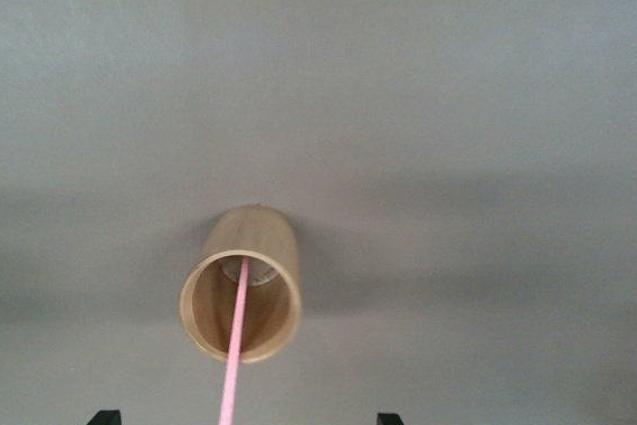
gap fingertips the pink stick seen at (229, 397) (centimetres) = 10.8
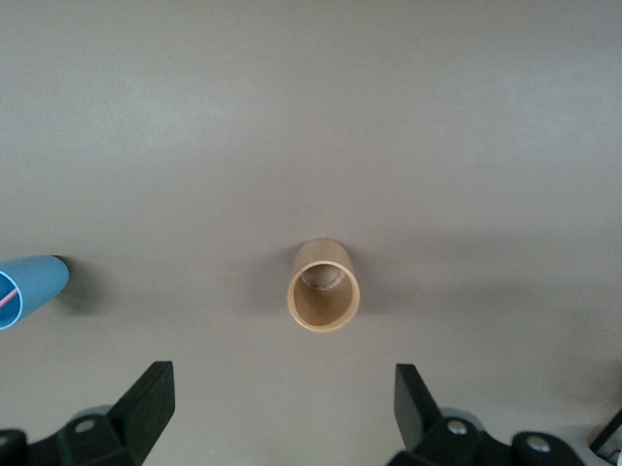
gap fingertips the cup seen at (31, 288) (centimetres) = 44.3
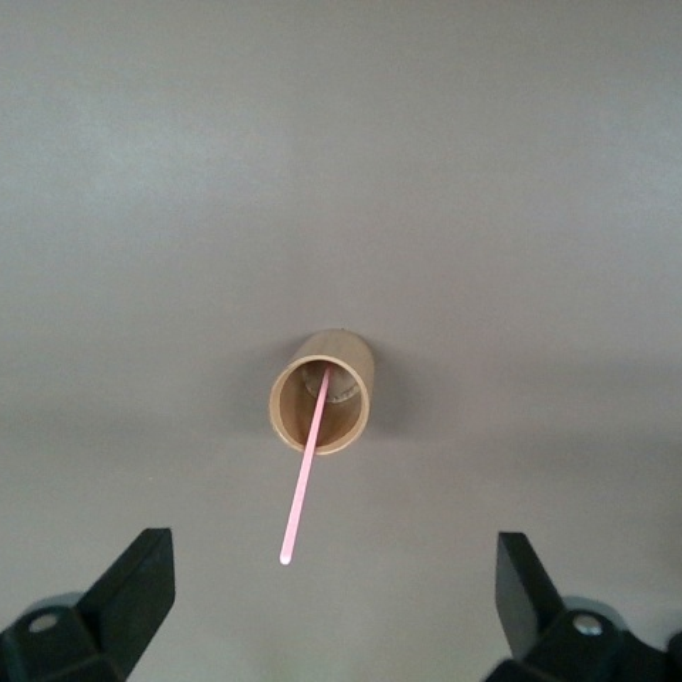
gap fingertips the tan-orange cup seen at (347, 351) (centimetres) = 30.6
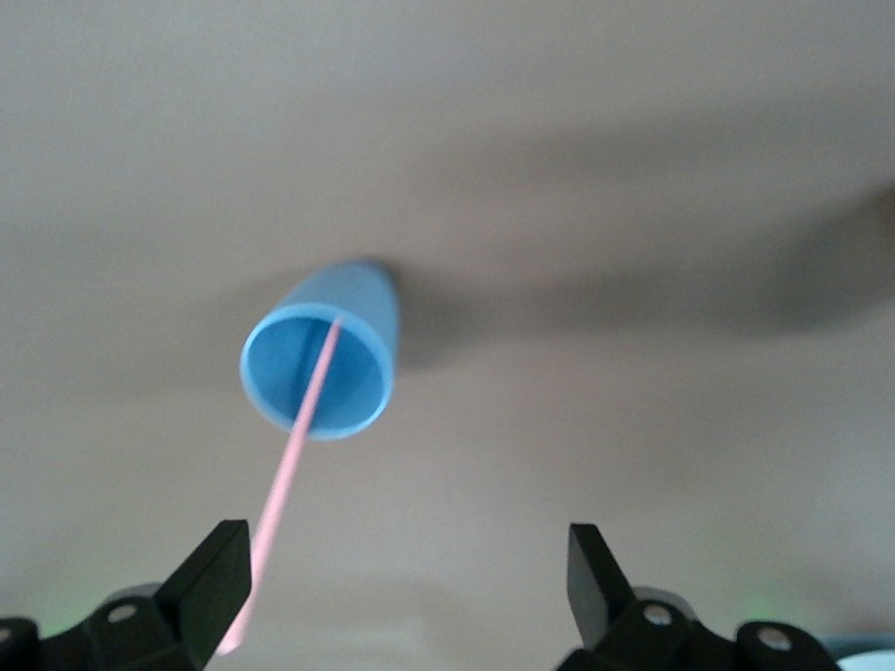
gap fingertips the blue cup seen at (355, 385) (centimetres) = 17.3
